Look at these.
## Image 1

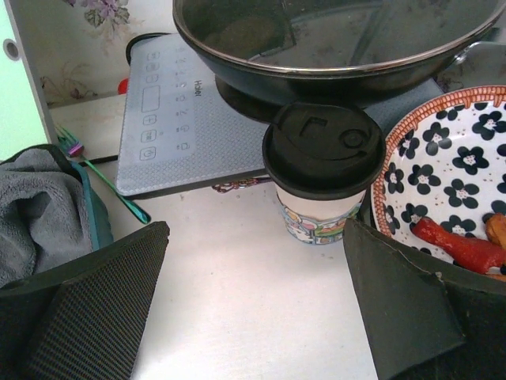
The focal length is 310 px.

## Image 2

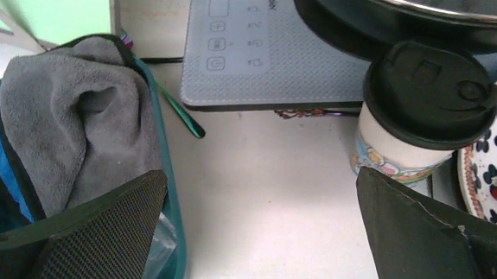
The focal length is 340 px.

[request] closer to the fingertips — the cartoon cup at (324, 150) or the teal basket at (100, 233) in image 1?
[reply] The cartoon cup
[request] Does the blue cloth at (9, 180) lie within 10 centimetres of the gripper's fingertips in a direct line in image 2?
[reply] No
